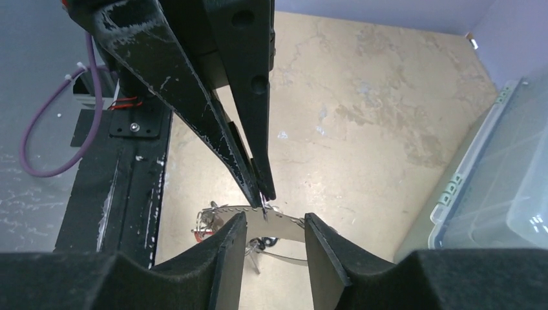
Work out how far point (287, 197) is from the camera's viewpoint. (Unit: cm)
42.1 cm
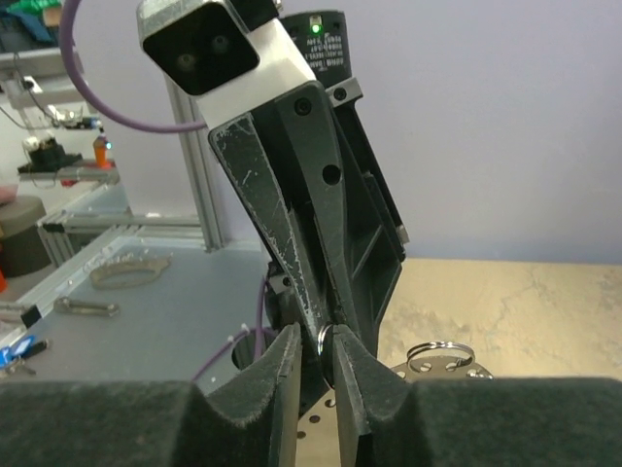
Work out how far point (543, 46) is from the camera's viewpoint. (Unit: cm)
58.0 cm
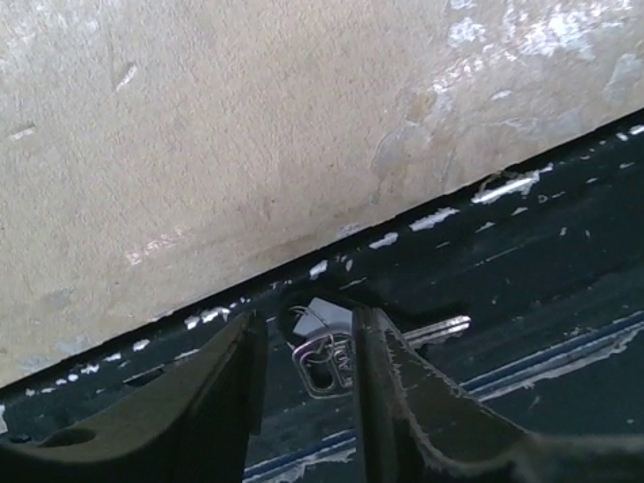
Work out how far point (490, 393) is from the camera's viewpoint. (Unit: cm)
18.4 cm
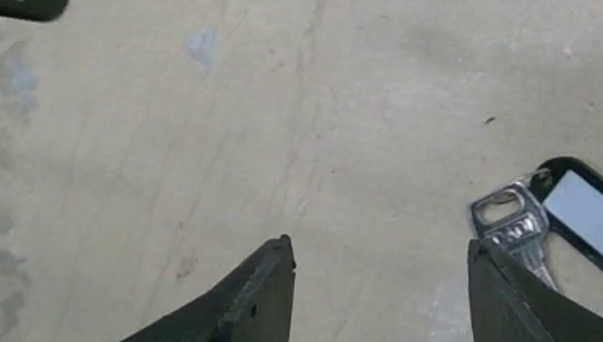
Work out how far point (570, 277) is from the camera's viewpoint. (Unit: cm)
19.6 cm
